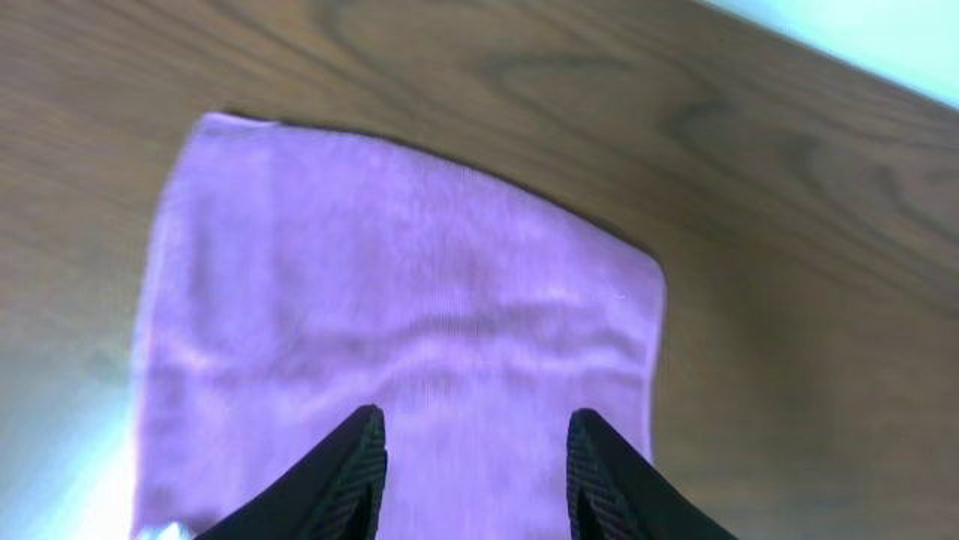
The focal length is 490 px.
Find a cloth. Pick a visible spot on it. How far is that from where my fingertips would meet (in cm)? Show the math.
Where the fingertips would meet: at (474, 446), depth ≈ 9.5 cm
Cloth: at (367, 278), depth ≈ 29.0 cm
Forward = object depth - fingertip depth = 29.0 - 9.5 = 19.5 cm
Right of the fingertips ≈ -6.4 cm
Down from the fingertips ≈ -2.9 cm
Distance = √(forward² + right² + down²) = √(19.5² + (-6.4)² + (-2.9)²) = 20.7 cm
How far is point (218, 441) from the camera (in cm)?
27.4
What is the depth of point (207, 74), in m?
0.28
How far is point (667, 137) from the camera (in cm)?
32.8
